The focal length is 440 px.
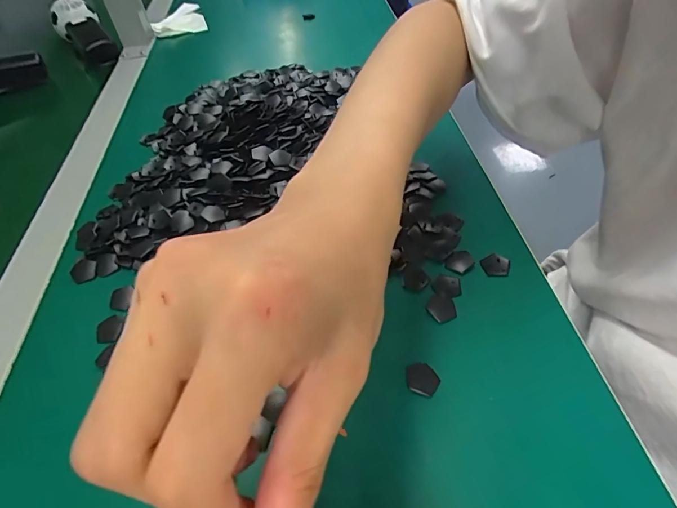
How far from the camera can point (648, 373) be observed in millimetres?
256

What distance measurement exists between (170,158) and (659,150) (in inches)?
14.74

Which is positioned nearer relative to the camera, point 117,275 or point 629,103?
point 629,103

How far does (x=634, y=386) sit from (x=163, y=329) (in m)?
0.278

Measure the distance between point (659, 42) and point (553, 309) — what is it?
157 mm

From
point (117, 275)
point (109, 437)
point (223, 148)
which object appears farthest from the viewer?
point (223, 148)

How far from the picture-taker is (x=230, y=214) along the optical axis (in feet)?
1.112

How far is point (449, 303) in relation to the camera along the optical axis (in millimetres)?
282

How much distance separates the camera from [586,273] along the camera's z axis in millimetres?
366

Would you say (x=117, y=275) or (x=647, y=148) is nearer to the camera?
(x=647, y=148)

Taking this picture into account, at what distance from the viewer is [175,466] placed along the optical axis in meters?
0.096

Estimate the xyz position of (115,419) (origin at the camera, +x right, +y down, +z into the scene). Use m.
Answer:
(-0.052, 0.038, 0.101)

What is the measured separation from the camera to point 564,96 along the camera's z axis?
0.272 meters

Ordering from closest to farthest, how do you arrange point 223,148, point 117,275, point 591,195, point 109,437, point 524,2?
point 109,437 < point 524,2 < point 117,275 < point 223,148 < point 591,195

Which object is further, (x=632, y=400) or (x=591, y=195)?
(x=591, y=195)

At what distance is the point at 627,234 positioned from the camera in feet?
0.999

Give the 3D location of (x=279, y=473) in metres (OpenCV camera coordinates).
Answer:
(-0.016, 0.059, 0.116)

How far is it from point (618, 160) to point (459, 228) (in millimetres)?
111

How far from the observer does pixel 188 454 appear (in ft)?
0.315

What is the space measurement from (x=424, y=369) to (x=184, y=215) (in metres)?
0.216

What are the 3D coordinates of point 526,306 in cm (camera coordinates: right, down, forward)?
(12.0, 3.4, 27.9)

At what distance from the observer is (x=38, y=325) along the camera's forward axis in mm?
301

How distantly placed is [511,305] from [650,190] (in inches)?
4.54
